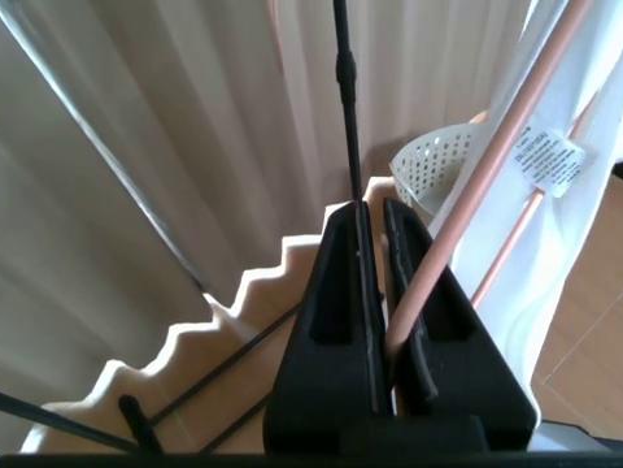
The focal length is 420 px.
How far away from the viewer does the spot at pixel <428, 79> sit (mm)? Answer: 1322 mm
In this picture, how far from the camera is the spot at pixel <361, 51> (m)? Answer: 1.065 m
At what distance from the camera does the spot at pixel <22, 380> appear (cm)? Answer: 107.8 cm
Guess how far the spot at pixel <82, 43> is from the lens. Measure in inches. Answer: 26.9 in
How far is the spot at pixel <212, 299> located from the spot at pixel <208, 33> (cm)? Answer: 79.0 cm
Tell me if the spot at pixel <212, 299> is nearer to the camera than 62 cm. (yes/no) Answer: no
